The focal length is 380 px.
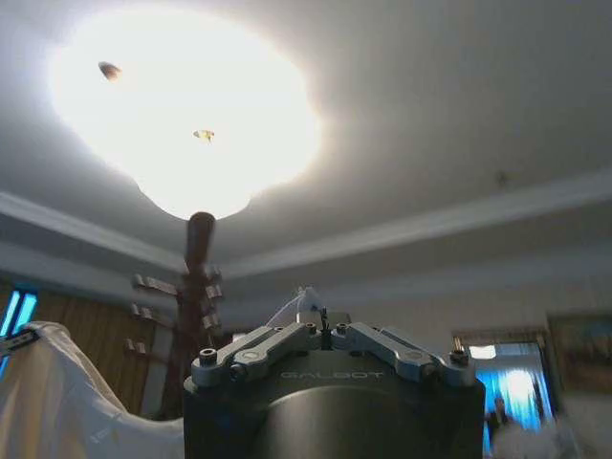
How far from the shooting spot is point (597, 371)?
264.8 cm

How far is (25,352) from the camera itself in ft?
1.576

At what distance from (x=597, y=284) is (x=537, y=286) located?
1.248 feet

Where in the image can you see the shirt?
(57, 403)

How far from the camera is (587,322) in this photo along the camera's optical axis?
2.727 meters

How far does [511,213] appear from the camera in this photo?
2411 millimetres

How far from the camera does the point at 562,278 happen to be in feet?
9.510

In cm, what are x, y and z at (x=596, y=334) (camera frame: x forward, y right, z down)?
(268.6, 214.6, 74.1)

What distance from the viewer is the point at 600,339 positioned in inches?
105.10

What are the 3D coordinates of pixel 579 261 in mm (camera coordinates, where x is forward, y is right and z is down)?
(2846, 2142, 225)

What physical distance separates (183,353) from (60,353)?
0.510 metres

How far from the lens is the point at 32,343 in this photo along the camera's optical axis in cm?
48.5

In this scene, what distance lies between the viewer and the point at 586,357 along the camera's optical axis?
106.13 inches

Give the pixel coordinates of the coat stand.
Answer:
(196, 288)
